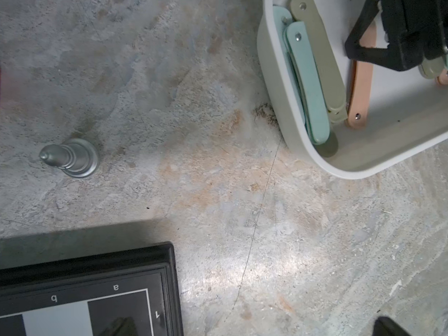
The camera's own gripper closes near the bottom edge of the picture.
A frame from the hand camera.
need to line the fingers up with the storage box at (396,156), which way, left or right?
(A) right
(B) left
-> A
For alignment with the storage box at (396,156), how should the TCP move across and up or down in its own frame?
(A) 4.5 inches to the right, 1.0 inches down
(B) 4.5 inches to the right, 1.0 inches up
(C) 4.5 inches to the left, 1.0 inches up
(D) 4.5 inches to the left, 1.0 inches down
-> B
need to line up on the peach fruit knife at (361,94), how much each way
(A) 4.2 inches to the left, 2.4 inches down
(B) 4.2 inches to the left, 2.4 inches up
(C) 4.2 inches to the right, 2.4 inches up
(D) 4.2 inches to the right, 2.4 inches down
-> C
